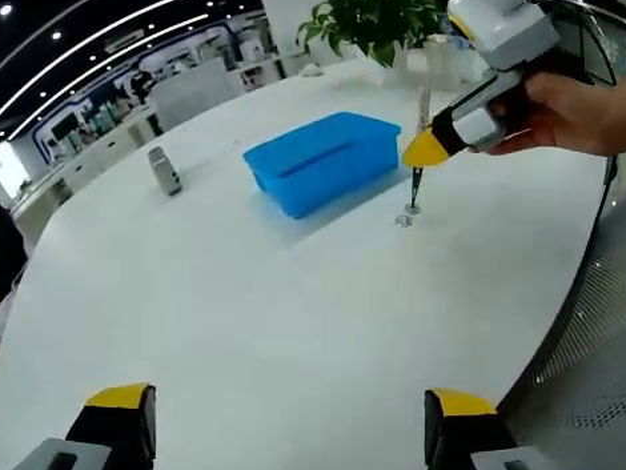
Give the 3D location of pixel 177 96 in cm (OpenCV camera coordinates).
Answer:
(-74.6, -80.1, 132.1)

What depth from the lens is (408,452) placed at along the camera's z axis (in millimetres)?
121

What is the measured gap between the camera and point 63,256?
42.2 centimetres

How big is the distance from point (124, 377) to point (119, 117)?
17.429ft

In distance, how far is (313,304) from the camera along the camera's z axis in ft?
0.722

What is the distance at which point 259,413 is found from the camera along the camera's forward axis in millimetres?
160

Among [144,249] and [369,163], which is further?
[144,249]

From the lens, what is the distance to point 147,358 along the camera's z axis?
0.682ft

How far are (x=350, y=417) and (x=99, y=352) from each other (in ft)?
0.887

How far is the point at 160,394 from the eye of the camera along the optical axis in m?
0.179

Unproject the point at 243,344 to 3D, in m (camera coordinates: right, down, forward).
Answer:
(-0.054, 0.086, 0.205)

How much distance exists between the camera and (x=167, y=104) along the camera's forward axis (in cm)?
130.5

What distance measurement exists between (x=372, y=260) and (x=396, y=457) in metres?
0.160

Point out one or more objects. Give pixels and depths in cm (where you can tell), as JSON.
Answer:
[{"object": "tweezers", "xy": [414, 181], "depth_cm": 25.4}, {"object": "washers", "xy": [402, 219], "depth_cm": 26.9}, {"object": "potted plant", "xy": [377, 15]}]

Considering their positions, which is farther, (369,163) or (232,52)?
(232,52)

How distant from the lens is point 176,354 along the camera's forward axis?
20.7 centimetres

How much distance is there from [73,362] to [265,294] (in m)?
0.259

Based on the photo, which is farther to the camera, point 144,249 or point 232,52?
point 232,52
